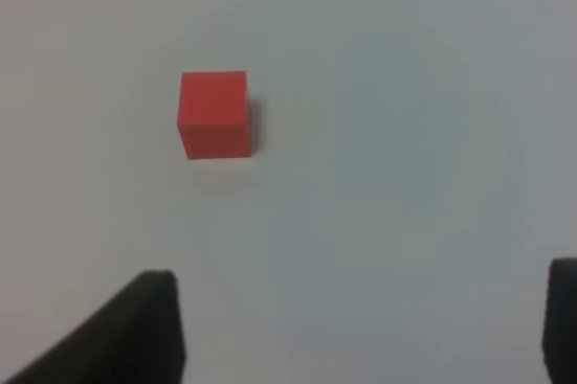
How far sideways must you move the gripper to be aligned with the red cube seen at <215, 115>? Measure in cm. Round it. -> Left: 7 centimeters.
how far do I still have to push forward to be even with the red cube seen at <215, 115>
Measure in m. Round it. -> 0.26 meters.
